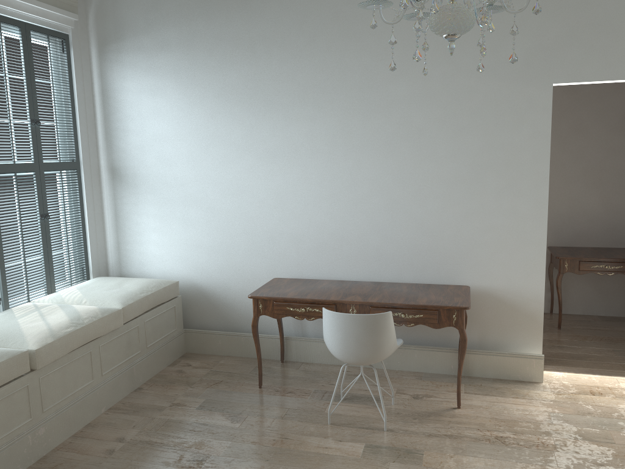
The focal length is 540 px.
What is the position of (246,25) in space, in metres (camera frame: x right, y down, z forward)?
(-0.49, -1.54, 4.00)

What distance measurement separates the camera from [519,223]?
3.69m

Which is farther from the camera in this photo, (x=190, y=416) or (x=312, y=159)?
(x=312, y=159)

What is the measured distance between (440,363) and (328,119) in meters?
1.94

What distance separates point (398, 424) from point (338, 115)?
2.13 metres

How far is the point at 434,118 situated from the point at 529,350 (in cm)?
175

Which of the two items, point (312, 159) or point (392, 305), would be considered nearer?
point (392, 305)

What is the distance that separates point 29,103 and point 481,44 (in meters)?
3.17

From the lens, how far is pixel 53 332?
3061 mm

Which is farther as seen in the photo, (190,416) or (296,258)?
(296,258)

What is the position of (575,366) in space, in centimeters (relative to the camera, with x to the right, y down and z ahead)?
(193, 97, 397)

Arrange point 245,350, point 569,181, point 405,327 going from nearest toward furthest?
point 405,327 < point 245,350 < point 569,181

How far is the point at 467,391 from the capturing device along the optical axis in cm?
360

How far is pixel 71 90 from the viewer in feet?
13.7

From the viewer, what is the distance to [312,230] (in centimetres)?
410

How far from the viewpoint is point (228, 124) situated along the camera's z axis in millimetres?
4151

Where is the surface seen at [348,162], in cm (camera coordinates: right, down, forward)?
(26, -52, 394)

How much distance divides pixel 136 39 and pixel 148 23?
0.16 m

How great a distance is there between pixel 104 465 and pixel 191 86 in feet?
8.91

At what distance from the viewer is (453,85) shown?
3.67m

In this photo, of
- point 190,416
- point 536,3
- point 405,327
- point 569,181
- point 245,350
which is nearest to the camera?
point 536,3

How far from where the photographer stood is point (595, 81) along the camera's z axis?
3437mm

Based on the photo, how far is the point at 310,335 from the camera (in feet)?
13.9
